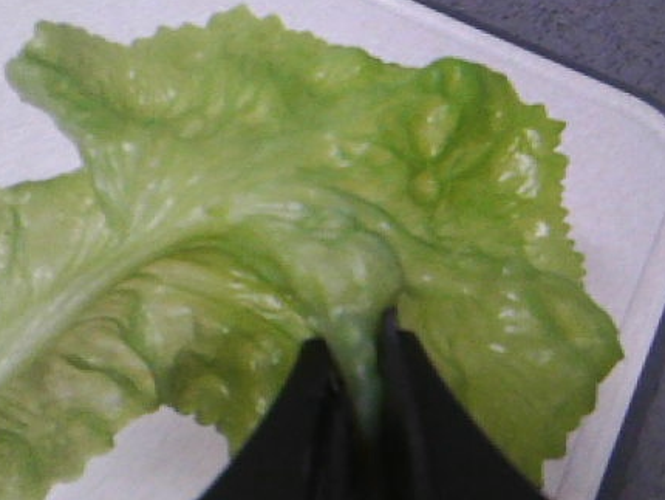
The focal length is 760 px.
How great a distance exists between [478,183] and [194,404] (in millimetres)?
66

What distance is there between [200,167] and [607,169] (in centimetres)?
19.1

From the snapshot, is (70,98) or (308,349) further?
(70,98)

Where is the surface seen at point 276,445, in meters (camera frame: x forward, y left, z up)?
(0.085, 0.006, -0.021)

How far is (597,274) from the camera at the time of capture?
25.6 centimetres

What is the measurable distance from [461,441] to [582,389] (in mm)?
48

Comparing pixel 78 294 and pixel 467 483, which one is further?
pixel 78 294

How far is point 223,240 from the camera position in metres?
0.124

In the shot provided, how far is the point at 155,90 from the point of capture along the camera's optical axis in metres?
0.140

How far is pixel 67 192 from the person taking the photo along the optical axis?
12.9cm

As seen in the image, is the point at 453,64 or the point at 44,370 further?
the point at 453,64

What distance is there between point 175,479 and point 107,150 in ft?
0.404

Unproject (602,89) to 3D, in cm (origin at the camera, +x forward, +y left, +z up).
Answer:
(29.1, -10.5, 6.2)

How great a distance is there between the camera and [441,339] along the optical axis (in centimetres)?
12.0

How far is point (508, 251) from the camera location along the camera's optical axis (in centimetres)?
13.4

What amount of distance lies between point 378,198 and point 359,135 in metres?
0.014

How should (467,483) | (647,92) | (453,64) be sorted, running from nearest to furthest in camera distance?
(467,483), (453,64), (647,92)

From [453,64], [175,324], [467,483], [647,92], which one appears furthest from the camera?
[647,92]

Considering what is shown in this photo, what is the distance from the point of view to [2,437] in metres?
0.132

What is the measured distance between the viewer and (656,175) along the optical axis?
27.4 cm

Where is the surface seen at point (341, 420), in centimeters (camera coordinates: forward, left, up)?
(10.4, -0.1, -2.3)

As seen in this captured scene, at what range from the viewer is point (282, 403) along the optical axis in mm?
94
